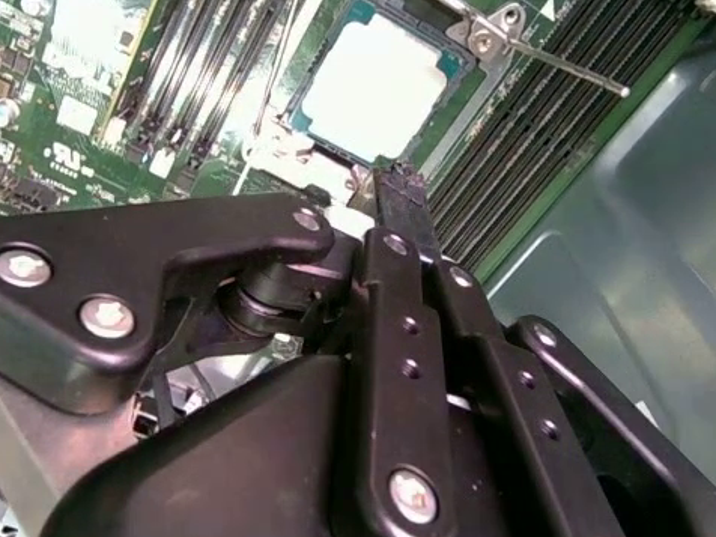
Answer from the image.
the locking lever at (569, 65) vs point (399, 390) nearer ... point (399, 390)
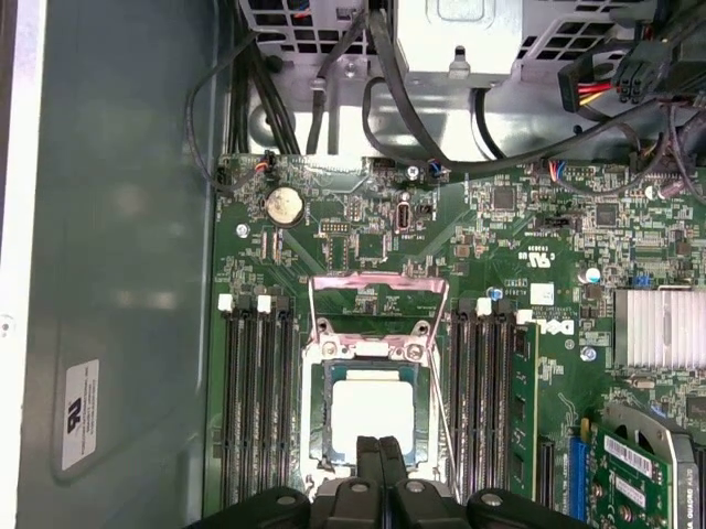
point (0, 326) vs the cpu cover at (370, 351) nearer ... point (0, 326)
